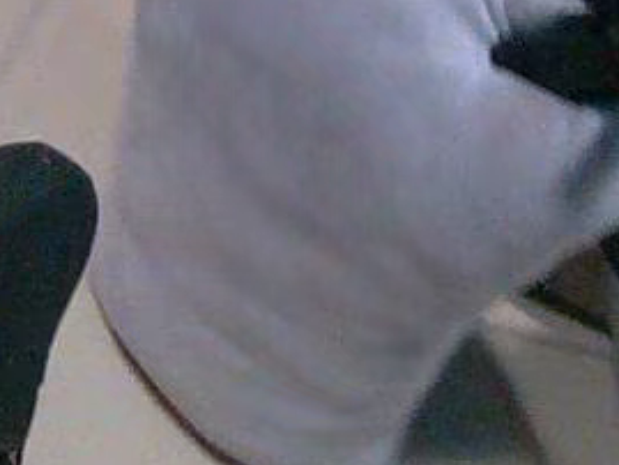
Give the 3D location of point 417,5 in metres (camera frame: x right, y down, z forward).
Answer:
(0.042, -0.088, 0.357)

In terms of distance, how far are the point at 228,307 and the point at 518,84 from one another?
9.05 inches

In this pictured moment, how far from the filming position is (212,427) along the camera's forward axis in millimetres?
595

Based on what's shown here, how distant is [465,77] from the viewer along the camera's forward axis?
358mm

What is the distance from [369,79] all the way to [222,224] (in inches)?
5.57

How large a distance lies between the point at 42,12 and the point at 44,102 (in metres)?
0.095

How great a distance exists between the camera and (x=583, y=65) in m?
0.328

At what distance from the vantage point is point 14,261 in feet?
0.260

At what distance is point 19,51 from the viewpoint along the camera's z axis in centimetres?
75.2

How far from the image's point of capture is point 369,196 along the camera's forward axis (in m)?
0.406

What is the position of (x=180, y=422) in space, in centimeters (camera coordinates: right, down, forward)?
(-8.3, 12.1, 62.3)

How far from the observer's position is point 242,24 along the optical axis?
41.0cm

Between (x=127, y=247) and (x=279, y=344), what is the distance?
0.427ft

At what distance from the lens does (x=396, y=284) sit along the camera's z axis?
43.3cm

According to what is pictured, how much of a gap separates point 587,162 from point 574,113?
0.064 feet

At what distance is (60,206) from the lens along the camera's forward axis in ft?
0.301

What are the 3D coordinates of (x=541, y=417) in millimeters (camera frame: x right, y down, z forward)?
(160, 126, 665)
